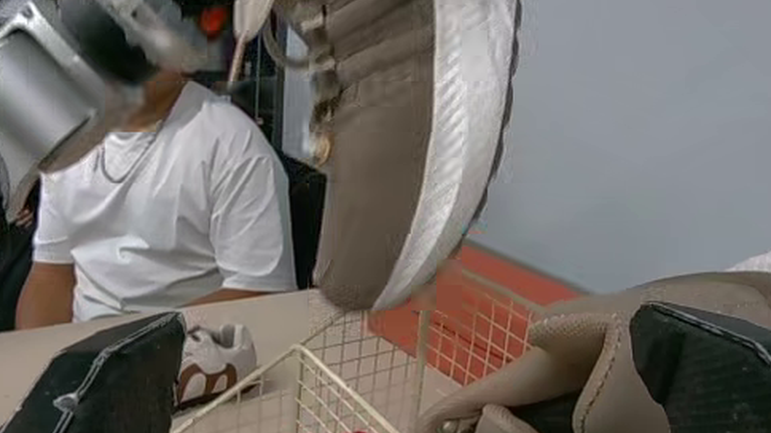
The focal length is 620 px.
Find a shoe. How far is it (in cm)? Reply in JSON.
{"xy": [220, 355], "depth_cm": 56.2}
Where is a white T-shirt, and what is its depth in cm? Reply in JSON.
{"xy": [195, 226], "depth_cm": 92.3}
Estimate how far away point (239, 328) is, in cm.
59.8
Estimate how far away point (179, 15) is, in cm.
23.2
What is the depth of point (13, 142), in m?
0.241
